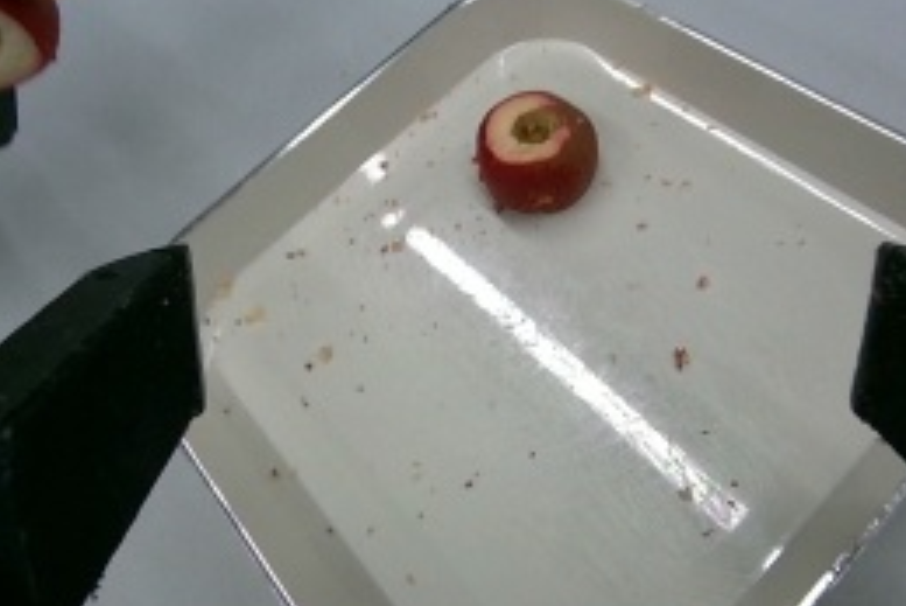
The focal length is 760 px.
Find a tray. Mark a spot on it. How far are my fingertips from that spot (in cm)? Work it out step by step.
Where the fingertips would meet: at (517, 268), depth ≈ 11.2 cm
Tray: at (533, 446), depth ≈ 15.7 cm
Forward = object depth - fingertip depth = 15.7 - 11.2 = 4.5 cm
Right of the fingertips ≈ 0.7 cm
Down from the fingertips ≈ 3.9 cm
Straight-line distance = √(forward² + right² + down²) = √(4.5² + 0.7² + 3.9²) = 6.0 cm
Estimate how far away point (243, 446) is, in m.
0.17
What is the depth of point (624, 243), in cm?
17.6
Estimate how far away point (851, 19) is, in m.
0.20
